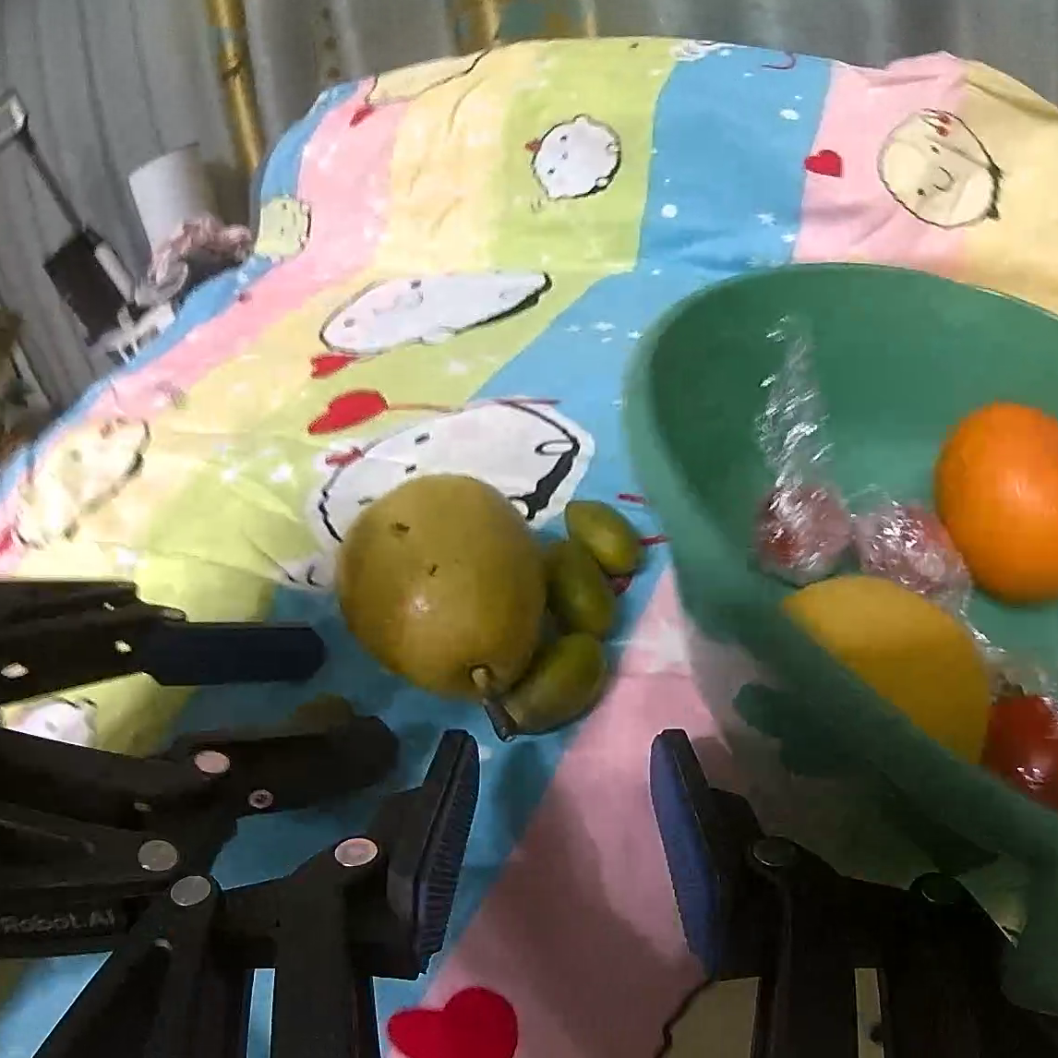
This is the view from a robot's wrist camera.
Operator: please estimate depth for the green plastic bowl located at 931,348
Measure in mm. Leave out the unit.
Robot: 165
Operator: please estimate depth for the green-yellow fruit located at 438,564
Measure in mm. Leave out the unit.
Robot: 122
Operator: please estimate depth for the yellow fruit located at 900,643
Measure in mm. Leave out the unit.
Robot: 94
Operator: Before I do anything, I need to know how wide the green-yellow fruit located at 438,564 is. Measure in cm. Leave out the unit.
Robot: 5.0
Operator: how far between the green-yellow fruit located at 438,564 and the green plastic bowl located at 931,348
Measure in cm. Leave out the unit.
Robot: 18.9
